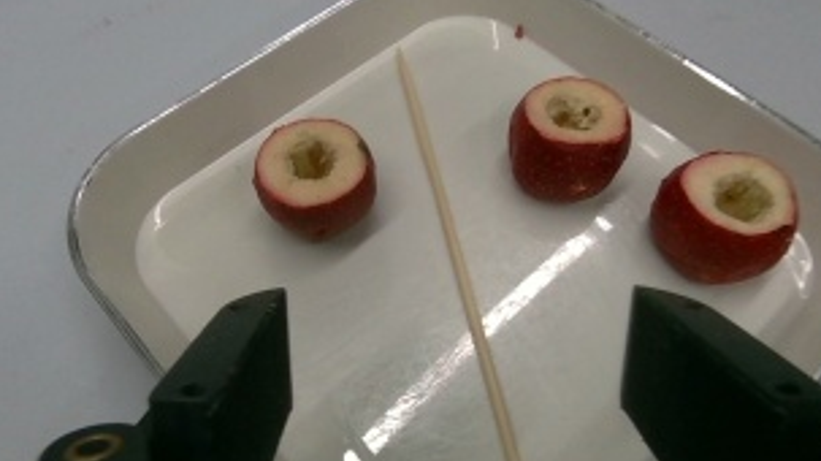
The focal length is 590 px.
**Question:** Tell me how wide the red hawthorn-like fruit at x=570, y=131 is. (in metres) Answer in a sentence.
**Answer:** I'd estimate 0.028 m.

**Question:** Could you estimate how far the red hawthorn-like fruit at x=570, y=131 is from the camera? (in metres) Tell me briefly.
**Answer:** 0.139 m.

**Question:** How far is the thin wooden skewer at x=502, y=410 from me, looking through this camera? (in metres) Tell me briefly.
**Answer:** Roughly 0.130 m from the viewpoint.

